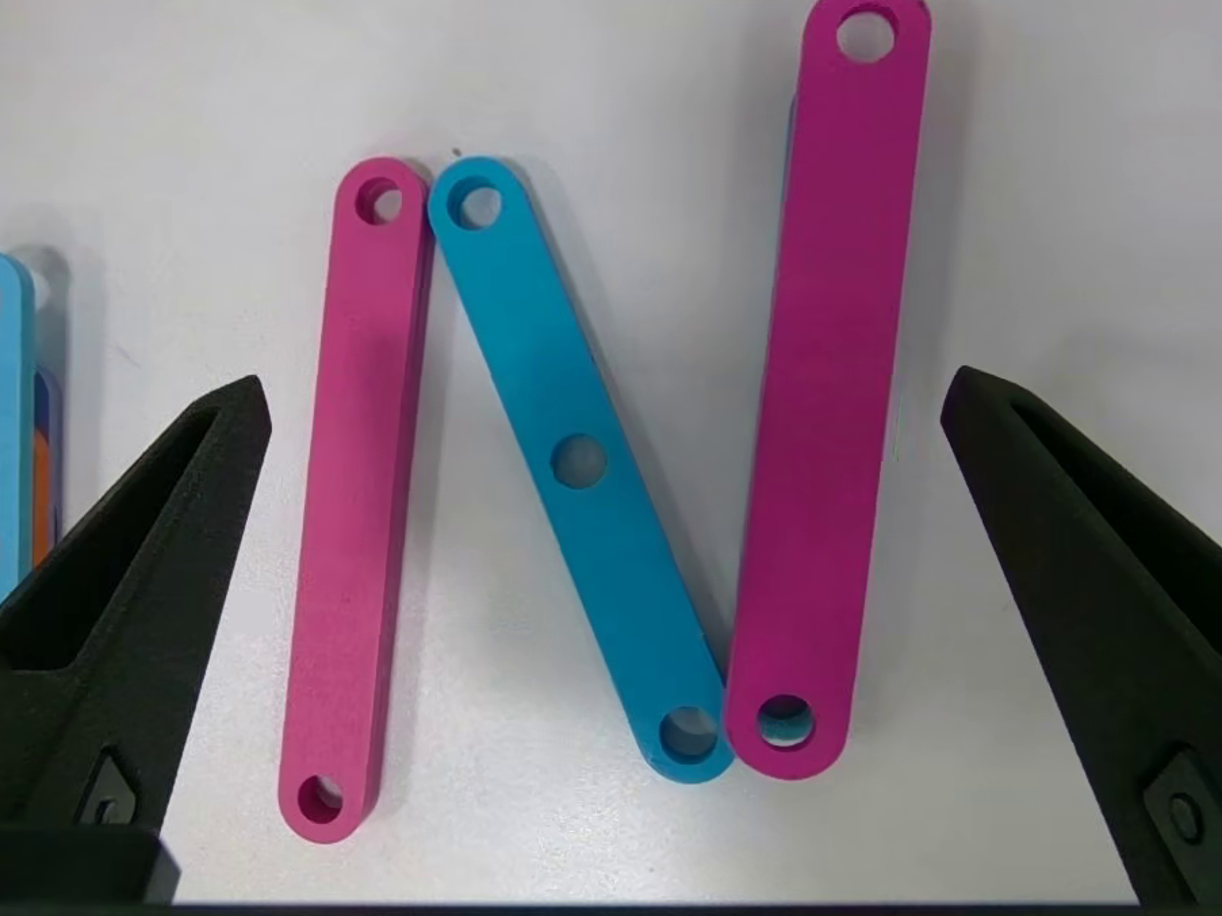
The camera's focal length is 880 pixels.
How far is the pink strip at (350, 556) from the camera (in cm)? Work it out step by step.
Real span: about 12.7 cm
Endpoints: (323, 842), (389, 158)
Span in the image = sqrt((389 - 323)^2 + (842 - 158)^2) = 687 px
Distance from the camera = focal length * real span / span in the image = 880 * 12.7 / 687 = 16.3 cm
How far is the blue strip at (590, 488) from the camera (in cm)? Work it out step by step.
Real span: about 11.6 cm
Endpoints: (461, 162), (706, 779)
Span in the image = sqrt((706 - 461)^2 + (779 - 162)^2) = 664 px
Distance from the camera = focal length * real span / span in the image = 880 * 11.6 / 664 = 15.4 cm
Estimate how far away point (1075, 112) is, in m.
0.147
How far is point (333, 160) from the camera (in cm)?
17.3
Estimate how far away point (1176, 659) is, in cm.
7.8
